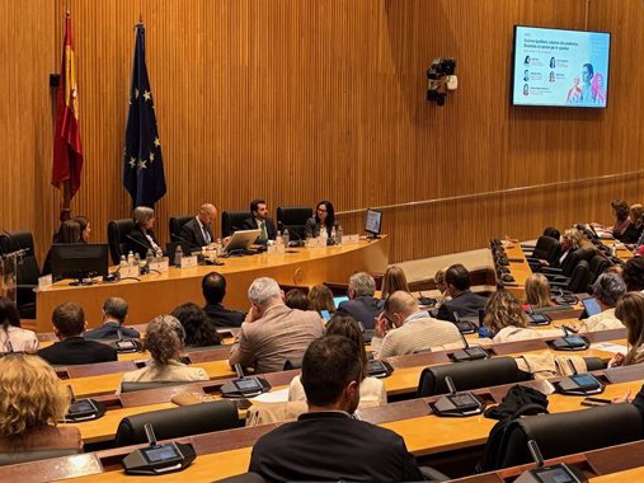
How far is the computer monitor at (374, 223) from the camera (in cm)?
1287.5
